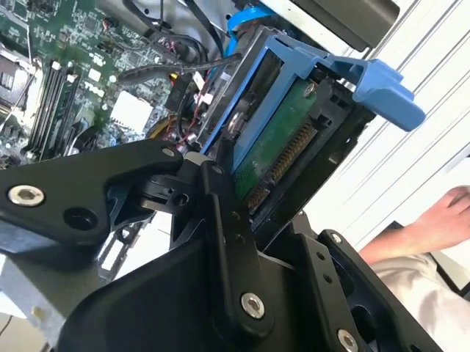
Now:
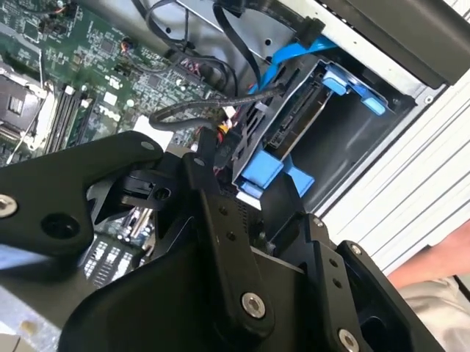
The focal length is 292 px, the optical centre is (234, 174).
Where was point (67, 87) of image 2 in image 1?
[54, 63]
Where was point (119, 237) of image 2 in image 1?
hidden
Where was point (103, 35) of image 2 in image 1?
[86, 14]
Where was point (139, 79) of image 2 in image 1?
[121, 57]
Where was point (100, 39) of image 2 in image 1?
[84, 18]
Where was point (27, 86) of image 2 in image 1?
[17, 62]
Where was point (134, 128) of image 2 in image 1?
[116, 104]
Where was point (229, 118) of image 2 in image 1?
[200, 90]
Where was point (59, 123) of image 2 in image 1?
[48, 98]
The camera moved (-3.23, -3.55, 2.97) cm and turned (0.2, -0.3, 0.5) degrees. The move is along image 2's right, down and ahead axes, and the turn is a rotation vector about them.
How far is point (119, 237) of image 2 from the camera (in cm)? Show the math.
Same point in image 1: hidden, so can't triangulate
Depth by eye ≈ 44.1 cm
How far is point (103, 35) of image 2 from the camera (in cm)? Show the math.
Same point in image 1: (86, 14)
Lens distortion: small
With the camera's turn undone = (86, 14) rotated by (-0.2, 0.3, -0.5) degrees = (87, 17)
Shift in y = 17 - 35 = -18 px
Pixels from centre = 17 - 174 = -157 px
Depth = (focal length · move down - pixels from centre · move ahead) / shift = (292 · (-3.55) - (-157) · 2.97) / (-18) = (-1036.6 - (-466.29)) / (-18) = -570.31 / (-18) = 31.7 cm
